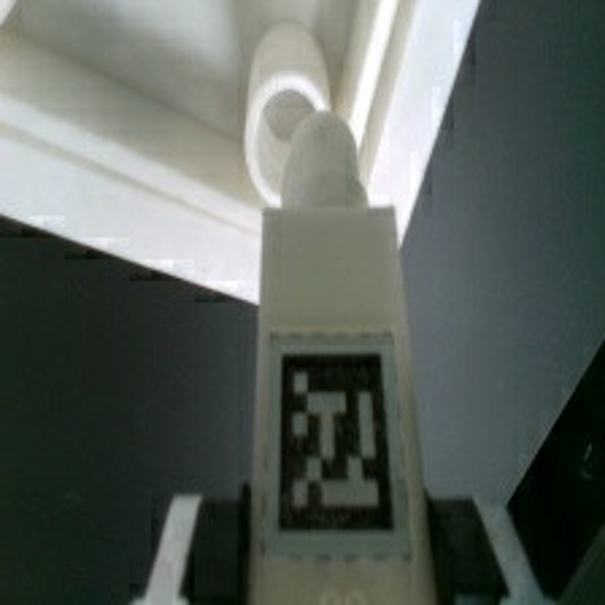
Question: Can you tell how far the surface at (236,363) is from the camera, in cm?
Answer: The depth of the surface at (236,363) is 23.6 cm.

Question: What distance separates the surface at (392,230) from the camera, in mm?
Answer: The surface at (392,230) sits 91 mm from the camera.

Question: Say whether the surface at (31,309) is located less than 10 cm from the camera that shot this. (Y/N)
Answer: N

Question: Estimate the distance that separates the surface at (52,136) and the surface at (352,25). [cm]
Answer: From the surface at (52,136) to the surface at (352,25) it is 11.3 cm.

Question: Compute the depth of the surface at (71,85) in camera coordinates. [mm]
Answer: Seen from the camera, the surface at (71,85) lies at a depth of 158 mm.

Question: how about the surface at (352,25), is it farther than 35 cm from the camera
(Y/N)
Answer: N

